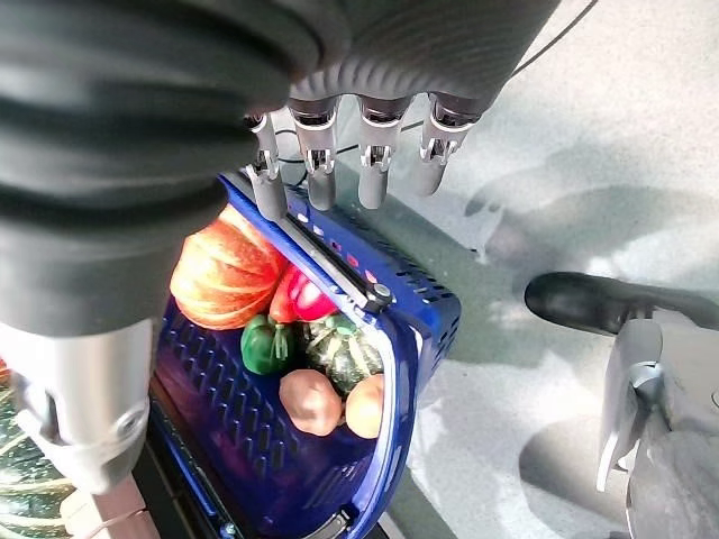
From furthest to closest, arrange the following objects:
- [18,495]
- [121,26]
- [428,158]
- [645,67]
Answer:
1. [645,67]
2. [18,495]
3. [428,158]
4. [121,26]

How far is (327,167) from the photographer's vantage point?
0.167 meters

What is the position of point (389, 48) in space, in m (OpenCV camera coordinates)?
(0.010, -0.047, 0.072)

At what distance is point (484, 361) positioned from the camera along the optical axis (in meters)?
0.627

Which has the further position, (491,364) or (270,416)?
(491,364)

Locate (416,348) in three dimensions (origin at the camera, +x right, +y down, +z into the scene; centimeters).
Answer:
(5.6, 4.6, 26.9)

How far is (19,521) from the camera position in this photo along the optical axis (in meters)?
0.361

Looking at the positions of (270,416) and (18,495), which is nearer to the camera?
(18,495)

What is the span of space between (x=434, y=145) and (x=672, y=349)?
0.220 metres

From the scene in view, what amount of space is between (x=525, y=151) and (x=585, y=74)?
0.119m

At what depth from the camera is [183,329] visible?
1.846 feet

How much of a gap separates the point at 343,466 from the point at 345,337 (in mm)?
164

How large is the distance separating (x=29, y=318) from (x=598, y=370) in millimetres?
665

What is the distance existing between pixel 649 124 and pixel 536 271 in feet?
0.773

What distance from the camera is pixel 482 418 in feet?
2.105

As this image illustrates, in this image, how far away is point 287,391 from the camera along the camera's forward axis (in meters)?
0.512

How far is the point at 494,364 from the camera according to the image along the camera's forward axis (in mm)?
620

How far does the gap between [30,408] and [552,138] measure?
2.118 feet

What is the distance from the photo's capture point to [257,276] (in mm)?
493

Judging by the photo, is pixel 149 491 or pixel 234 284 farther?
pixel 234 284

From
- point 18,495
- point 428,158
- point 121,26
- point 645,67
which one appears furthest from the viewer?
point 645,67

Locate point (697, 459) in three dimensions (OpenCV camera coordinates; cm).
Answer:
(17.2, 8.3, 17.4)

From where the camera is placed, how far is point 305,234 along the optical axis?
0.284 m
